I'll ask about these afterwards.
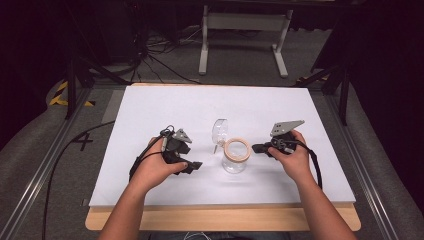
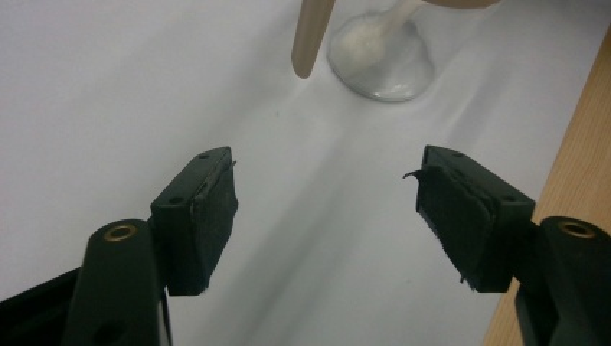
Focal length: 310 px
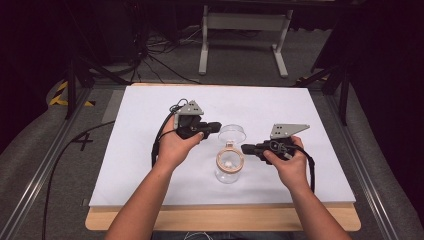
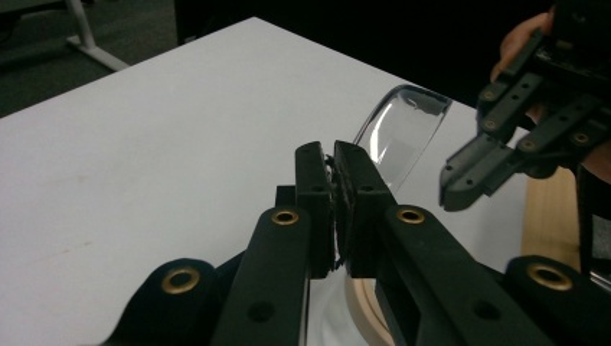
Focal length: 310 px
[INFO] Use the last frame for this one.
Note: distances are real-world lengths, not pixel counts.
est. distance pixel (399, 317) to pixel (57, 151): 13.6 inches
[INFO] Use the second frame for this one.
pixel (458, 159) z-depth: 3.6 inches
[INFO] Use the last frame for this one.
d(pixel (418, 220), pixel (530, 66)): 6.7 inches
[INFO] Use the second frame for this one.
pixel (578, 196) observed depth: 7.9 inches
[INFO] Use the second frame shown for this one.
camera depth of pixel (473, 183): 3.1 inches
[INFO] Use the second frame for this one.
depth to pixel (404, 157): 7.6 inches
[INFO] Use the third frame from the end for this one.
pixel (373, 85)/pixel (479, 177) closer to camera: Pixel (479, 177)
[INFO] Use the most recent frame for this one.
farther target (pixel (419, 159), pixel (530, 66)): Pixel (419, 159)
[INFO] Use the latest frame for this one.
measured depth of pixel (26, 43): 55.2 inches
